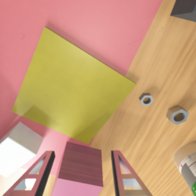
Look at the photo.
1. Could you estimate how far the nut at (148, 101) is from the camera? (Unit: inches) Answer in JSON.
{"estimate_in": 6.1}
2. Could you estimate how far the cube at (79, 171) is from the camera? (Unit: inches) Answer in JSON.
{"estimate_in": 6.1}
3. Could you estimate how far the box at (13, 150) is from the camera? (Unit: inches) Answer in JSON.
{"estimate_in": 6.0}
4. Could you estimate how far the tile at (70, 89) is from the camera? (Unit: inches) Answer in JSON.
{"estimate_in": 5.7}
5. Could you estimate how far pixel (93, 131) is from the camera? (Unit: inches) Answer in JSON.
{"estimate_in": 6.8}
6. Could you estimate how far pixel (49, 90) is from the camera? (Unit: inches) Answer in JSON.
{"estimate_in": 5.7}
